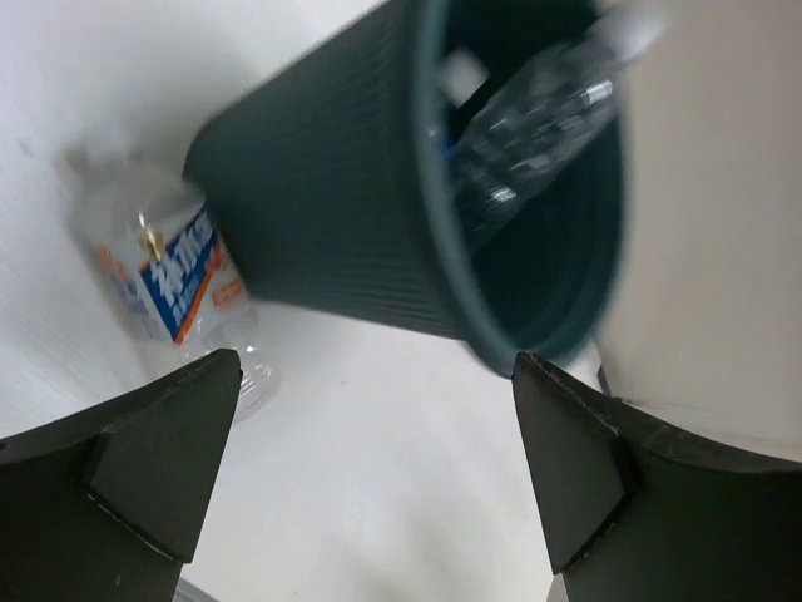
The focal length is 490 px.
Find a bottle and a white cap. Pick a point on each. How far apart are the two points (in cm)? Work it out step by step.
Bottle: at (558, 103), depth ≈ 28.6 cm
White cap: at (628, 28), depth ≈ 27.1 cm
Gap in the image plane ≈ 5.0 cm
Depth gap = 28.6 − 27.1 = 1.5 cm
Total distance = √(gap in the image plane² + depth gap²) = √(5.0² + 1.5²) = 5.2 cm
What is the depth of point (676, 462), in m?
0.066
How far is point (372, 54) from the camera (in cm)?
19.5
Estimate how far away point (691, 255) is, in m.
0.744
